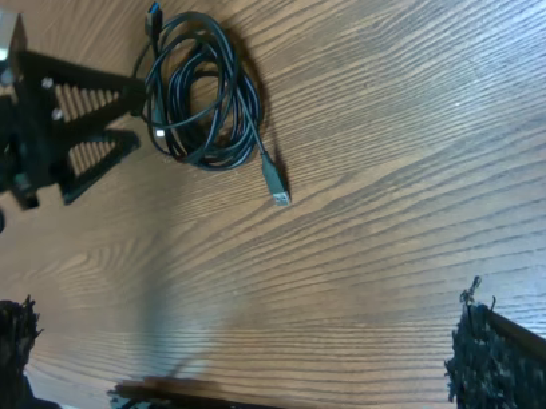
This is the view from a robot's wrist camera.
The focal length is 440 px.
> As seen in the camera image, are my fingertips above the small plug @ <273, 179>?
No.
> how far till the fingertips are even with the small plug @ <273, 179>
Estimated 24.6 cm.
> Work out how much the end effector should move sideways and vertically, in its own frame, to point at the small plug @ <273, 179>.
Go 1.9 cm to the right and 8.6 cm down.
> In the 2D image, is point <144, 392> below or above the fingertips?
In the 2D image, point <144, 392> is below the fingertips.
